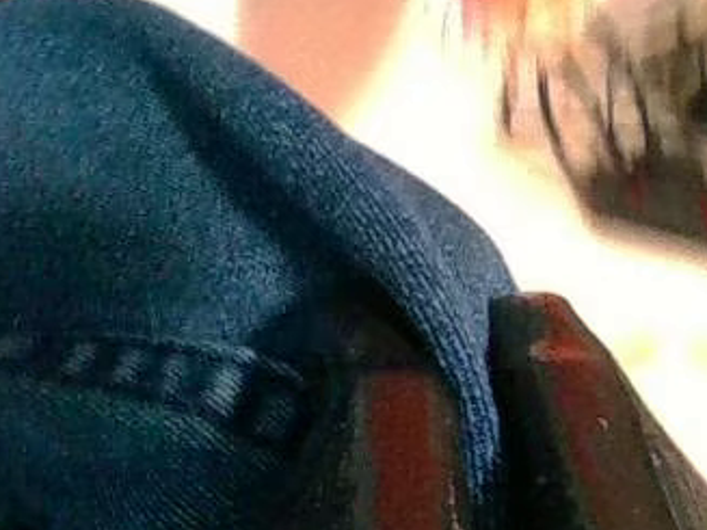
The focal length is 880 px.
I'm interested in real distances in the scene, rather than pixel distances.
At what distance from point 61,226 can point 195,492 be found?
0.04 metres

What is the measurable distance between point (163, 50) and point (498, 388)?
0.06 metres

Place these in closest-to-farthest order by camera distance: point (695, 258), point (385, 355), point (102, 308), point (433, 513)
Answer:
point (433, 513) → point (385, 355) → point (102, 308) → point (695, 258)

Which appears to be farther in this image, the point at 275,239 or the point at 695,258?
the point at 695,258

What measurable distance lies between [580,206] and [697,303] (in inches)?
3.24

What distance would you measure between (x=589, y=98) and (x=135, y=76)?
17.22 inches

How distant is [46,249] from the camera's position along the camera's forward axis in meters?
0.11

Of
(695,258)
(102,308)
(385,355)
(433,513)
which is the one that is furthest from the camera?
(695,258)

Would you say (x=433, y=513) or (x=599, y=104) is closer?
(x=433, y=513)

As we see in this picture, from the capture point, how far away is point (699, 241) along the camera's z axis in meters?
0.46

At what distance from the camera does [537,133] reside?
49.6 cm

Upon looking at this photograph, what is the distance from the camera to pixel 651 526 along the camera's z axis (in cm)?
6.0

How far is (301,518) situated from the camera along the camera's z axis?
6.2cm

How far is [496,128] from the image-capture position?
1.644 feet

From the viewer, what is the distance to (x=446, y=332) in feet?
0.26

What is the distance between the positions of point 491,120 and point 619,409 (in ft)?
1.48

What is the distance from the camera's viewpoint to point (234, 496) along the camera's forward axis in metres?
0.09

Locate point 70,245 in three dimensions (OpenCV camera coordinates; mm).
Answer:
(-34, -2, 106)

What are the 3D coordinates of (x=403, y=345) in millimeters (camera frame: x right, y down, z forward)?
(5, 7, 81)

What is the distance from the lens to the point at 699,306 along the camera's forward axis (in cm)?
41.5

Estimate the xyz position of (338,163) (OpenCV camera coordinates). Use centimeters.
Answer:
(-0.2, -1.1, 9.4)
